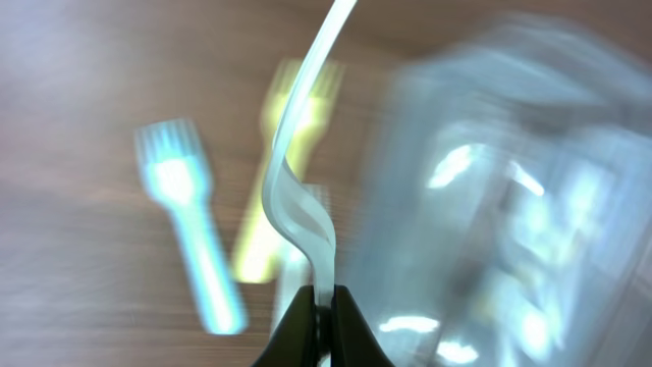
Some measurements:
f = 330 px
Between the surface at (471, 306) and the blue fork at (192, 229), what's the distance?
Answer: Looks like 257 mm.
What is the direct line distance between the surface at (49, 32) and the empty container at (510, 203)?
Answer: My estimate is 344 mm.
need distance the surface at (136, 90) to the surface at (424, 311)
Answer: ~279 mm
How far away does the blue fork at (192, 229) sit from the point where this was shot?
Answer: I'd say 218 mm.
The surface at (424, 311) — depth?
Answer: Roughly 294 mm.
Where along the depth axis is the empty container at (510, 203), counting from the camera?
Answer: Around 291 mm.
